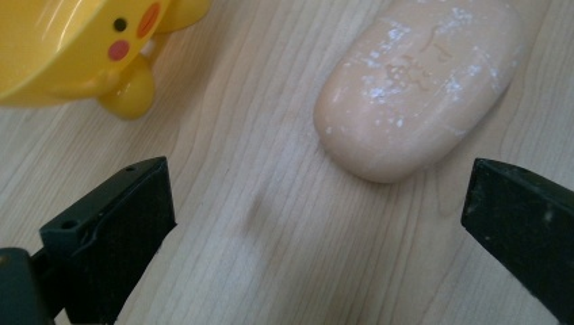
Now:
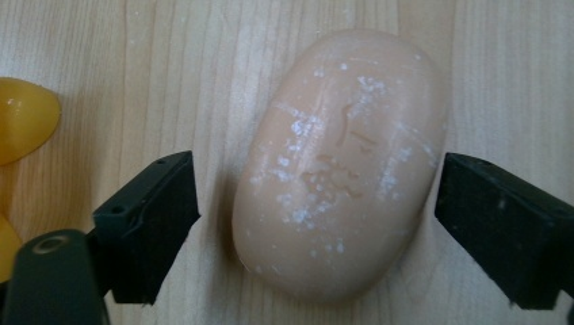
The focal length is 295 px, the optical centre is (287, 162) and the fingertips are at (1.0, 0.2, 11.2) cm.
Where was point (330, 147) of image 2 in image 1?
[414, 51]
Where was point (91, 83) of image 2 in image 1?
out of view
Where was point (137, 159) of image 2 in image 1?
[254, 50]
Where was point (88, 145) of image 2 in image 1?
[221, 33]
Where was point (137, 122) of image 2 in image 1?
[262, 25]
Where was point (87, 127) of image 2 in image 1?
[225, 21]
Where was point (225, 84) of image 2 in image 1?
[337, 13]
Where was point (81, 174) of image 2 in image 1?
[210, 51]
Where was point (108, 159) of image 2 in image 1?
[233, 46]
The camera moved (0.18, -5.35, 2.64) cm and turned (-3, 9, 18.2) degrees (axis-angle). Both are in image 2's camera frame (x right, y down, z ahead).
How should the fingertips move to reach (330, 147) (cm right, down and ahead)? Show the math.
Same point in image 1: (414, 51)
Lens distortion: small
With the camera's turn undone = (414, 51) rotated by (3, -9, -18.2) degrees = (324, 12)
Parallax in y = 12 − 147 = -135 px
Pixels from centre = 12 − 162 = -150 px
Depth = (focal length × move down − pixels from centre × move ahead) / parallax = (295 × (-5.35) − (-150) × 2.64) / (-135) = (-1578.25 − (-396)) / (-135) = -1182.25 / (-135) = 8.8 cm
Right of the camera = (x − centre x) × depth / focal length = (330 − 287) × 8.8 / 295 = 1.3 cm
Down from the camera = (y − centre y) × depth / focal length = (147 − 162) × 8.8 / 295 = -0.4 cm
Offset = (right, down, depth) − fingertips = (1.3, -0.4, 8.8) − (1.0, 0.2, 11.2) = (0.3, -0.6, -2.4) cm
Between the fingers? maybe
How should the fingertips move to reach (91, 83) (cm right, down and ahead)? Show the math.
Same point in image 1: out of view, so can't triangulate
Depth by eye ≈ 12.6 cm
Right of the camera = (x − centre x) × depth / focal length = (91 − 287) × 12.6 / 295 = -8.4 cm
Down from the camera = (y − centre y) × depth / focal length = (83 − 162) × 12.6 / 295 = -3.4 cm
Offset = (right, down, depth) − fingertips = (-8.4, -3.4, 12.6) − (1.0, 0.2, 11.2) = (-9.4, -3.6, 1.4) cm
Between the fingers? no
